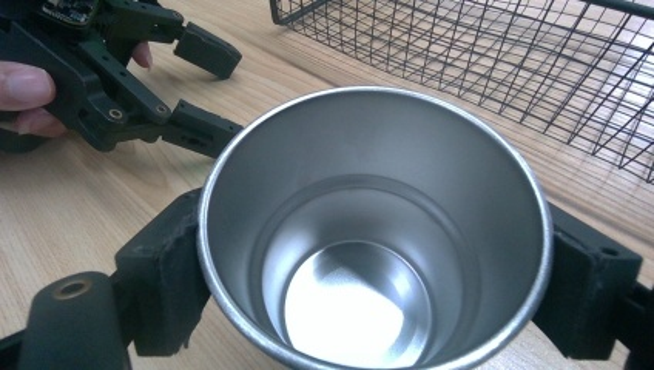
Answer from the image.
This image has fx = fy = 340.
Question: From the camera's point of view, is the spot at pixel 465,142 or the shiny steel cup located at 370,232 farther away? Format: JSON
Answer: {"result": "shiny steel cup located at 370,232"}

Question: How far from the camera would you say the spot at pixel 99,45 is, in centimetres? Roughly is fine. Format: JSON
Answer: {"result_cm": 16}

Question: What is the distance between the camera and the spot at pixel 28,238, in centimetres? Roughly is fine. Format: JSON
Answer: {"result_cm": 17}

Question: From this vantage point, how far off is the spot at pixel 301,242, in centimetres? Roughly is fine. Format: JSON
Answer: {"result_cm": 12}

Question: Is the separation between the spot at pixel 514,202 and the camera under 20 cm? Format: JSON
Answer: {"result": true}

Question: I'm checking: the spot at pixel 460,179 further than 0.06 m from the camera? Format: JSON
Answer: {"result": true}

